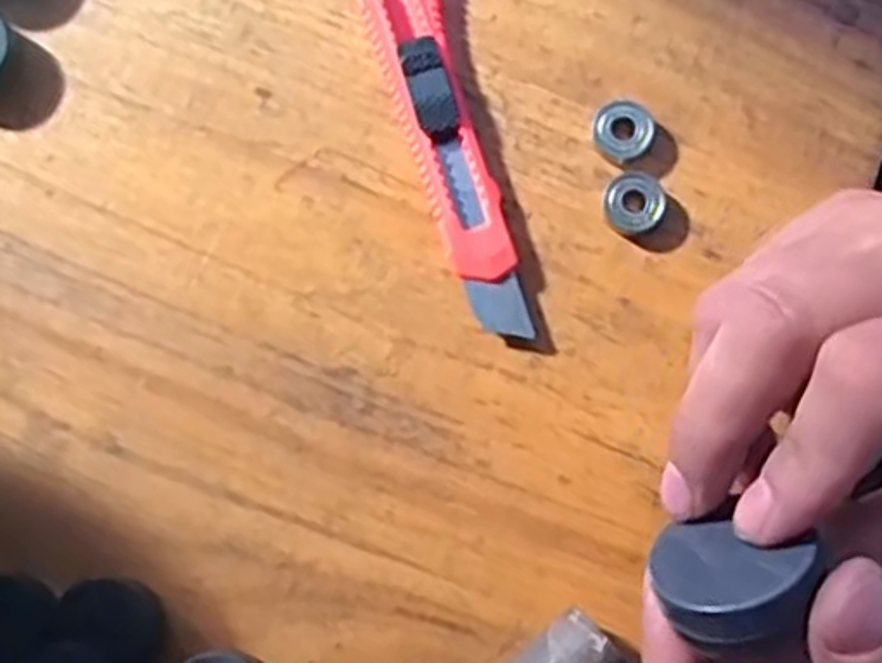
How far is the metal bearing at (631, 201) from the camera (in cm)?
36.7
